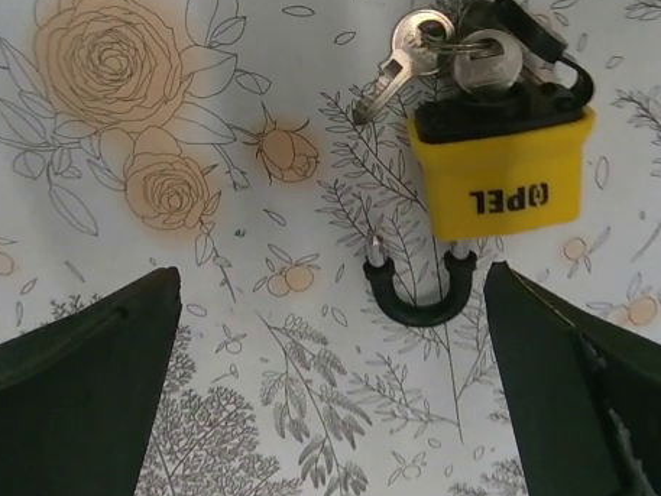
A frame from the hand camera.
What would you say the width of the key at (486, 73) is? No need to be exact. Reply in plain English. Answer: Looks like 0.02 meters.
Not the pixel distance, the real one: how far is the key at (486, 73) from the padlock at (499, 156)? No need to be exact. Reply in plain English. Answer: It comes to 0.02 meters.
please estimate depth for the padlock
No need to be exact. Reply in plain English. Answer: 0.15 meters or so.
